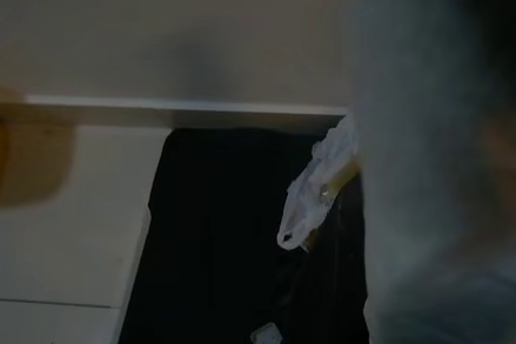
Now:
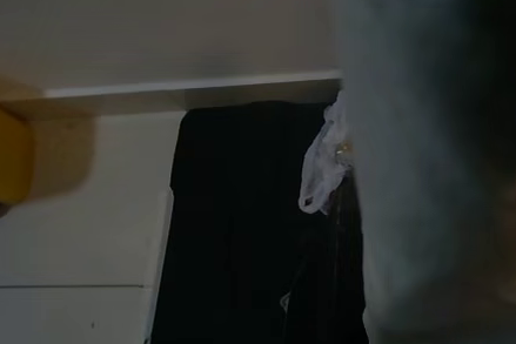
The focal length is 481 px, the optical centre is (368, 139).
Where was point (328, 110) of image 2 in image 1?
[317, 147]
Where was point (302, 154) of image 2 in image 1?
[286, 187]
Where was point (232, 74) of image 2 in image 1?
[225, 100]
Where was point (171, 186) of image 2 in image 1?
[149, 205]
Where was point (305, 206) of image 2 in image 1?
[283, 241]
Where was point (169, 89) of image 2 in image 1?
[159, 108]
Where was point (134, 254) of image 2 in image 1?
[103, 272]
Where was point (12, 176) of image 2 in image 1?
out of view
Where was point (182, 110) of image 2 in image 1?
[168, 129]
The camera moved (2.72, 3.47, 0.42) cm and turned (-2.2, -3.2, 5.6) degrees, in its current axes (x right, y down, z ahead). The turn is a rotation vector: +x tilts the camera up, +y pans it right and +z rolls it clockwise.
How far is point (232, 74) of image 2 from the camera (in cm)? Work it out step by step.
Match in image 1: (225, 100)
Lens distortion: small
Without the rotation = (225, 100) rotated by (2.2, 3.2, -5.6) degrees = (249, 95)
Disparity in y = 95 − 74 = 21 px
Pixels from centre = 95 − 139 = -44 px
Depth = (focal length × move down − pixels from centre × move ahead) / disparity = (481 × 3.47 − (-44) × 0.42) / 21 = (1669.07 − (-18.48)) / 21 = 1687.55 / 21 = 80.4 cm
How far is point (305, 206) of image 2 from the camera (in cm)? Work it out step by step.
Match in image 1: (283, 241)
Lens distortion: small
Without the rotation = (283, 241) rotated by (2.2, 3.2, -5.6) degrees = (320, 228)
Disparity in y = 228 − 206 = 22 px
Pixels from centre = 228 − 139 = 89 px
Depth = (focal length × move down − pixels from centre × move ahead) / disparity = (481 × 3.47 − 89 × 0.42) / 22 = (1669.07 − 37.38) / 22 = 1631.69 / 22 = 74.2 cm
